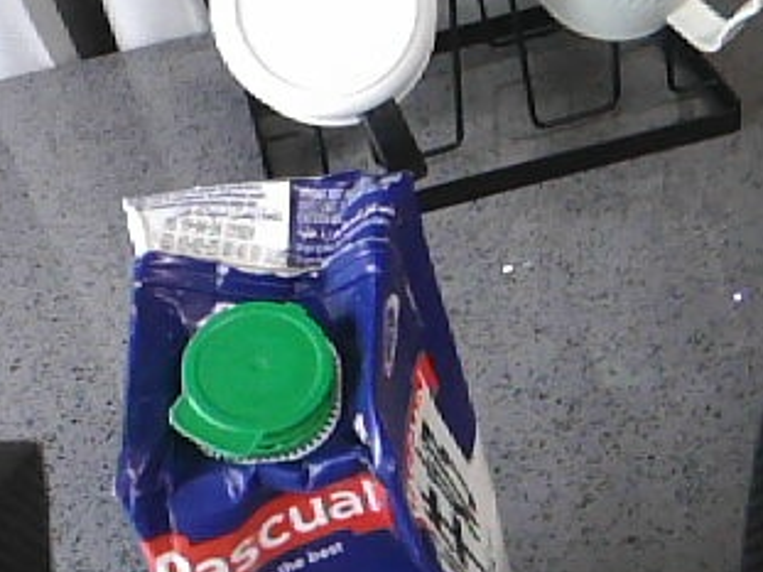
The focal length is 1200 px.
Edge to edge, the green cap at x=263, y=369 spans 3 centimeters.
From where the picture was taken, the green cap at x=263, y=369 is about 24 centimeters away.
